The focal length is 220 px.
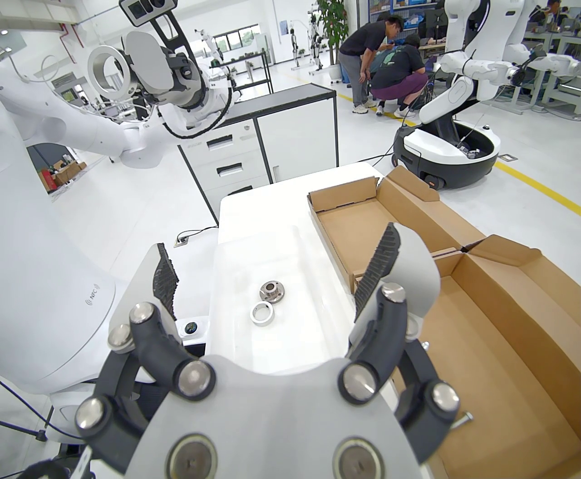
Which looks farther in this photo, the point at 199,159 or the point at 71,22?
the point at 71,22

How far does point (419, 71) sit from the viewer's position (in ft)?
8.563

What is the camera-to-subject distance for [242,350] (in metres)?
0.408

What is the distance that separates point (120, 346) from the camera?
0.229ft

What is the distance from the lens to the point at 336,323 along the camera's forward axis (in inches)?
16.15

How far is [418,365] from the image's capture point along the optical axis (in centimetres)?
6.7

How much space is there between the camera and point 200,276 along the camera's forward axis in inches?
55.70

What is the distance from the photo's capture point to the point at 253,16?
16.561 feet

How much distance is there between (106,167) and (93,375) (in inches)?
187.41

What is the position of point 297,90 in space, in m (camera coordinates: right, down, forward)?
(0.094, -0.711, 1.096)

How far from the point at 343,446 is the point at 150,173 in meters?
3.831

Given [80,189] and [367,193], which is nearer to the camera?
[367,193]

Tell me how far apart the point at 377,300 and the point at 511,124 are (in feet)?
11.590

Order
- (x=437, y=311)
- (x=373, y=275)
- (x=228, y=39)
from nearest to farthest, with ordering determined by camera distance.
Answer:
1. (x=373, y=275)
2. (x=437, y=311)
3. (x=228, y=39)

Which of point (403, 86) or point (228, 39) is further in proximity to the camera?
point (228, 39)

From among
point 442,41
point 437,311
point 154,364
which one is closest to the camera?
point 154,364

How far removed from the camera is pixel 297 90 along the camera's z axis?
43.37 inches

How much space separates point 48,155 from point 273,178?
377.8 cm

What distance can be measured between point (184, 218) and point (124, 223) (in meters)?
0.744

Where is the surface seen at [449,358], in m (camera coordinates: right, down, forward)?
(0.270, 0.204, 0.324)

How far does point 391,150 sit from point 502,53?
1291 mm

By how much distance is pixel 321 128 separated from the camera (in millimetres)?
1016

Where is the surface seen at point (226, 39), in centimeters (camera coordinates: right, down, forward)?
(-130.4, -472.6, 525.2)
